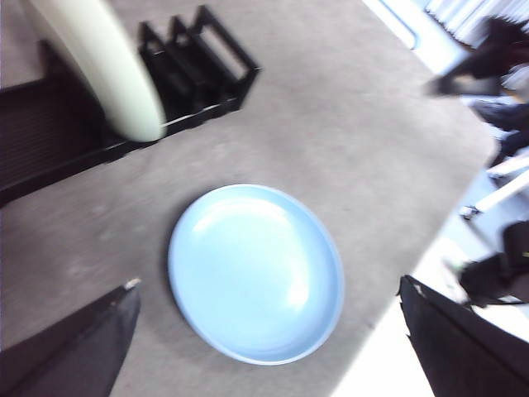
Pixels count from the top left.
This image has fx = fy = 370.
How far apart sideways are the gripper tips and the blue plate at pixel <256, 276>, and in what direction? Answer: The horizontal offset in the image from the tool tip to the blue plate at pixel <256, 276> is 17 mm to the left.
How far ahead, along the approach direction, is the black rack at pixel <58, 136> from the gripper fingers? Answer: The remaining forward travel before the fingers are even with the black rack at pixel <58, 136> is 297 mm.
Relative to my fingertips, how far to the side is the black rack at pixel <58, 136>? Answer: In the left-right direction, the black rack at pixel <58, 136> is displaced from the claw by 229 mm to the left.
